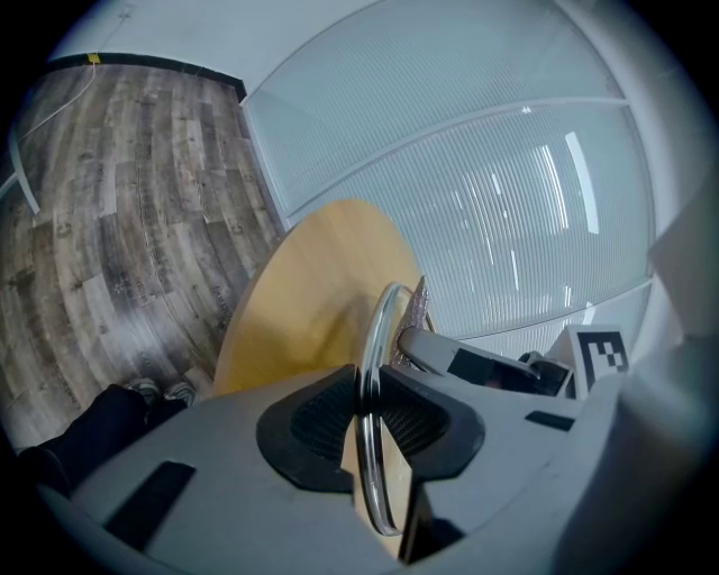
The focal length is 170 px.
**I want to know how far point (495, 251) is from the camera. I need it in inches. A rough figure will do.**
26in

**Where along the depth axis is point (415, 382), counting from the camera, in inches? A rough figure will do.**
3in

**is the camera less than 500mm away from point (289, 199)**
No

